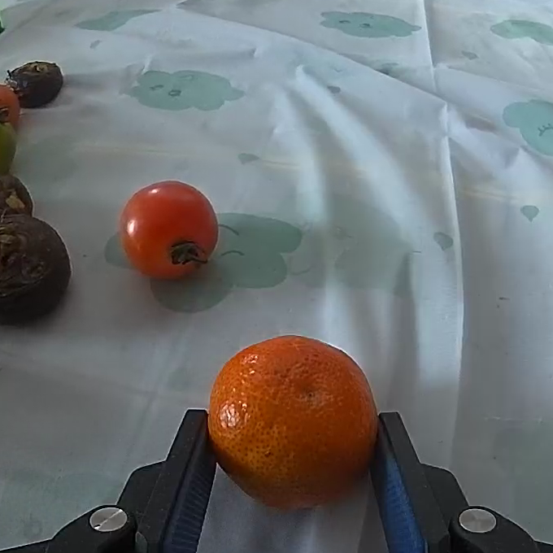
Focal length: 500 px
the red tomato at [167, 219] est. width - 3.1 cm.
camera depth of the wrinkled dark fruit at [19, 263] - 14.5 cm.
